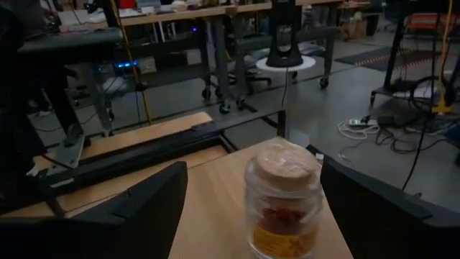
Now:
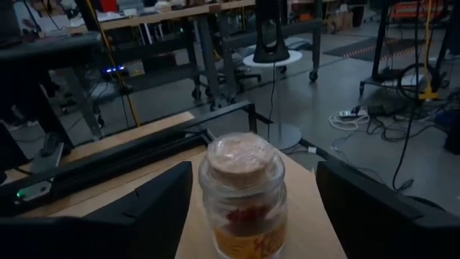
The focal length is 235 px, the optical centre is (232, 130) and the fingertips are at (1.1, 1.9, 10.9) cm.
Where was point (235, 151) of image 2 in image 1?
[282, 158]
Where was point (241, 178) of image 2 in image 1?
[286, 182]
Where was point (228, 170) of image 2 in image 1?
[276, 174]
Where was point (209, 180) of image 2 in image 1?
[256, 179]
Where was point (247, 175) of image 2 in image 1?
[292, 180]
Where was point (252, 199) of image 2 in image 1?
[292, 202]
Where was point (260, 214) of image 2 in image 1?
[296, 216]
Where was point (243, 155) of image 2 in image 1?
[289, 162]
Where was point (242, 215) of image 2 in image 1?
[277, 214]
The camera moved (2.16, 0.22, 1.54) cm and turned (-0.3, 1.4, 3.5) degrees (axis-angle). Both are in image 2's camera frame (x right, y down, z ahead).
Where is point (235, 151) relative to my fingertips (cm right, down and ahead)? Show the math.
In image 1: (282, 158)
Lens distortion: small
With the camera's turn undone = (282, 158) rotated by (0.3, -1.4, -3.5) degrees = (278, 154)
Disparity in x = 278 - 235 = 43 px
Pixels from centre = 278 - 232 = 46 px
Depth = (focal length · move right - pixels from centre · move ahead) / disparity = (235 · 2.16 - 46 · 1.54) / 43 = (507.6 - 70.84) / 43 = 436.76 / 43 = 10.2 cm
Right of the camera = (x - centre x) · depth / focal length = (235 - 232) · 10.2 / 235 = 0.1 cm
Down from the camera = (y - centre y) · depth / focal length = (151 - 130) · 10.2 / 235 = 0.9 cm
Offset = (right, down, depth) - fingertips = (0.1, 0.9, 10.2) - (1.1, 1.9, 10.9) = (-1.0, -1.0, -0.7) cm
Is that point where the fingertips would close? maybe
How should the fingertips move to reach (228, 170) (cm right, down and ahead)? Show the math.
In image 1: (276, 174)
Lens distortion: small
With the camera's turn undone = (276, 174) rotated by (0.3, -1.4, -3.5) degrees = (273, 170)
Disparity in x = 273 - 228 = 45 px
Pixels from centre = 273 - 232 = 41 px
Depth = (focal length · move right - pixels from centre · move ahead) / disparity = (235 · 2.16 - 41 · 1.54) / 45 = (507.6 - 63.14) / 45 = 444.46 / 45 = 9.9 cm
Right of the camera = (x - centre x) · depth / focal length = (228 - 232) · 9.9 / 235 = -0.2 cm
Down from the camera = (y - centre y) · depth / focal length = (170 - 130) · 9.9 / 235 = 1.7 cm
Offset = (right, down, depth) - fingertips = (-0.2, 1.7, 9.9) - (1.1, 1.9, 10.9) = (-1.3, -0.2, -1.0) cm
Is that point where the fingertips would close? yes
